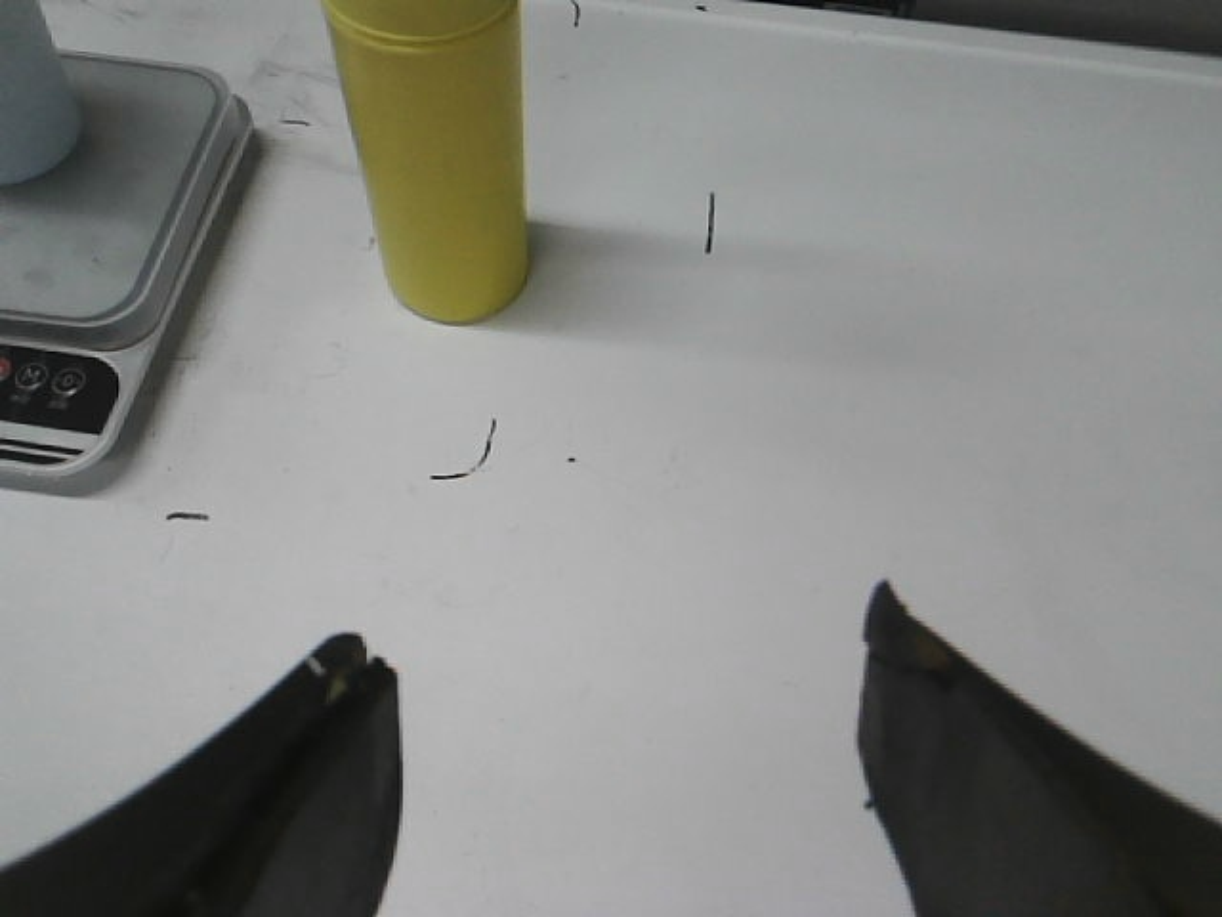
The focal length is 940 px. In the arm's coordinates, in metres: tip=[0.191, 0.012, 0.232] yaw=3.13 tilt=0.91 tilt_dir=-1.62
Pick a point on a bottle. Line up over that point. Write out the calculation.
Bottle: at (442, 161)
Going straight down, the gripper lands at: (604, 899)
Offset right in the image: about -0.056 m
Offset up in the image: about 0.223 m
Image right, in the arm's axes = (cos(yaw), sin(yaw)) = (cos(3.13), sin(3.13)) = (-1.000, 0.012)
Image up, in the arm's axes = (-sin(yaw), cos(yaw)) = (-0.012, -1.000)
Move = offset right * image right + offset up * image up = -0.056 * (-1.000, 0.012) + 0.223 * (-0.012, -1.000) = (0.053, -0.224) m
Target = tip + move = (0.191, 0.012) + (0.053, -0.224) = (0.244, -0.212) m
Distance to move = sqrt(0.053^2 + (-0.224)^2) = 0.230 m
Lined up already (within 0.02 m)? 0.230 >= 0.02, so no
